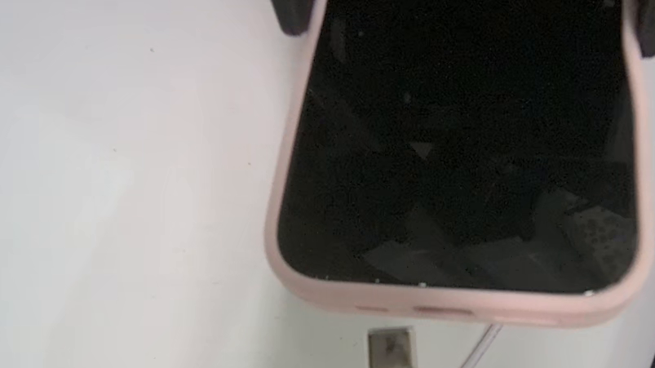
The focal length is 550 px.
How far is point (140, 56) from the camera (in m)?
0.158
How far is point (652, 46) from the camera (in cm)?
11.9
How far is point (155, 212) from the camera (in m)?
0.168
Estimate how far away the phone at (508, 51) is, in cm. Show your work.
True span ≈ 7.2 cm
Edge pixels: (305, 51), (638, 51)
Span in the image = 638 − 305 = 333 px
Depth = focal length × true span / span in the image = 550 × 7.2 / 333 = 11.9 cm
